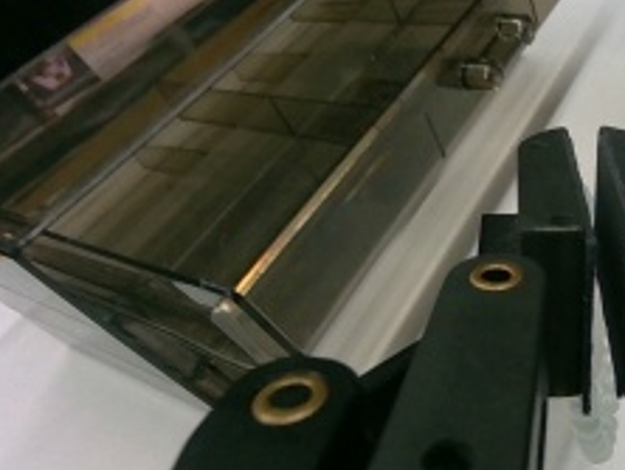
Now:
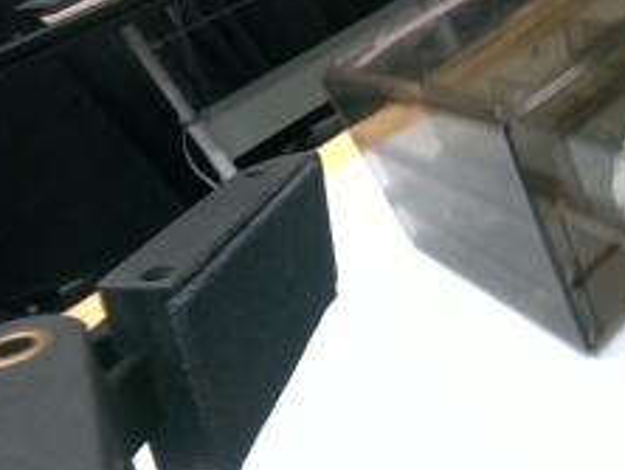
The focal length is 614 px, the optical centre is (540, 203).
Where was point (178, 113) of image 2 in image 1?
out of view
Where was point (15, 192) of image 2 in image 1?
out of view
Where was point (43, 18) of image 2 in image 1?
out of view
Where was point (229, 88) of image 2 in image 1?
out of view
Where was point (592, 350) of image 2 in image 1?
hidden
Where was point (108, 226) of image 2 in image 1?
out of view
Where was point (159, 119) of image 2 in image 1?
out of view
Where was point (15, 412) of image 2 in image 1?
on the gripper
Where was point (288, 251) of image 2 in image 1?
on the gripper
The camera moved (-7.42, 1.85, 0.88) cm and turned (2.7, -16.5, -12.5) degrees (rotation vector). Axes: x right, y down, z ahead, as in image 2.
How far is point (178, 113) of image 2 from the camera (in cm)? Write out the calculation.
In image 1: out of view, so can't triangulate
Depth by eye: about 148.3 cm
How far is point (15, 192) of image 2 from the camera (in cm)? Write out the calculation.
In image 1: out of view, so can't triangulate
Depth by eye: about 141.6 cm
